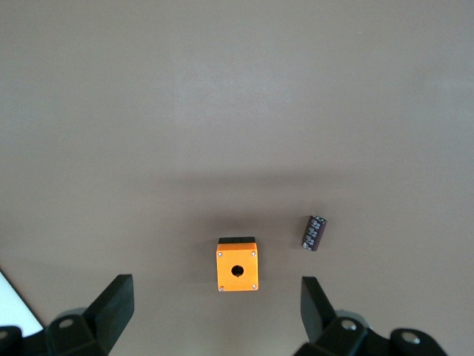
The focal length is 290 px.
Q: Based on this photo, what's the distance between the orange cube box @ [237, 265] and the black ribbed block @ [314, 232]?
A: 15.5 cm
Q: Along its longest axis, how long is the black ribbed block?
A: 6.7 cm
Q: What's the grasp width for the black ribbed block?
A: 3.2 cm
